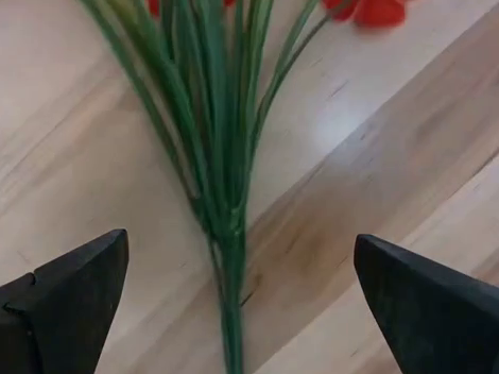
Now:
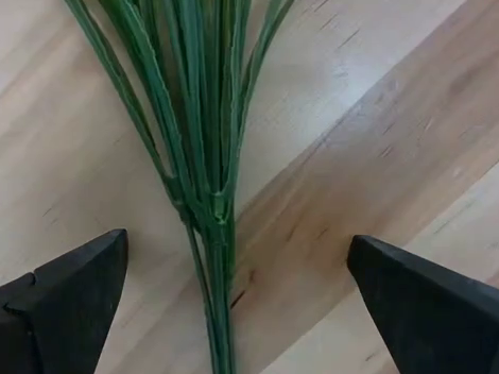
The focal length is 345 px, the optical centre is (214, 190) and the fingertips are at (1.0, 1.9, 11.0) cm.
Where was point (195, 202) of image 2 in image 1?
[215, 217]
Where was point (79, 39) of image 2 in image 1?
[123, 84]
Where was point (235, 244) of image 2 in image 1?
[245, 252]
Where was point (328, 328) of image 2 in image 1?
[322, 326]
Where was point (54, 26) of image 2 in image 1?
[103, 73]
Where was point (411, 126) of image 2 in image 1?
[389, 159]
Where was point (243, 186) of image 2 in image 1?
[253, 205]
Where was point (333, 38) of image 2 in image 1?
[325, 89]
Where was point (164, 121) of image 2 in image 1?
[192, 150]
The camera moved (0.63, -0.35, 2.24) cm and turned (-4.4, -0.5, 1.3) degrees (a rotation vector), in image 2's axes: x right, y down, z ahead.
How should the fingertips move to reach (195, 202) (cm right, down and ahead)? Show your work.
In image 1: (215, 217)
Lens distortion: small
Without the rotation = (215, 217) rotated by (4.4, 0.5, -1.3) degrees = (218, 190)
Disparity in x = 218 − 195 = 23 px
Pixels from centre = 218 − 214 = 4 px
Depth = (focal length × move right − pixels from centre × move ahead) / disparity = (345 × 0.63 − 4 × 2.24) / 23 = (217.35 − 8.96) / 23 = 208.39 / 23 = 9.1 cm
Right of the camera = (x − centre x) × depth / focal length = (195 − 214) × 9.1 / 345 = -0.5 cm
Down from the camera = (y − centre y) × depth / focal length = (202 − 190) × 9.1 / 345 = 0.3 cm
Offset = (right, down, depth) − fingertips = (-0.5, 0.3, 9.1) − (1.0, 1.9, 11.0) = (-1.5, -1.6, -1.9) cm
Between the fingers? no
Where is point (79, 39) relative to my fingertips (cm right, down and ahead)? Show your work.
In image 1: (123, 84)
Lens distortion: small
Without the rotation = (123, 84) rotated by (4.4, 0.5, -1.3) degrees = (121, 57)
Disparity in x = 121 − 79 = 42 px
Pixels from centre = 121 − 214 = -93 px
Depth = (focal length × move right − pixels from centre × move ahead) / disparity = (345 × 0.63 − (-93) × 2.24) / 42 = (217.35 − (-208.32)) / 42 = 425.67 / 42 = 10.1 cm
Right of the camera = (x − centre x) × depth / focal length = (79 − 214) × 10.1 / 345 = -4.0 cm
Down from the camera = (y − centre y) × depth / focal length = (39 − 190) × 10.1 / 345 = -4.4 cm
Offset = (right, down, depth) − fingertips = (-4.0, -4.4, 10.1) − (1.0, 1.9, 11.0) = (-5.0, -6.3, -0.9) cm
Between the fingers? no
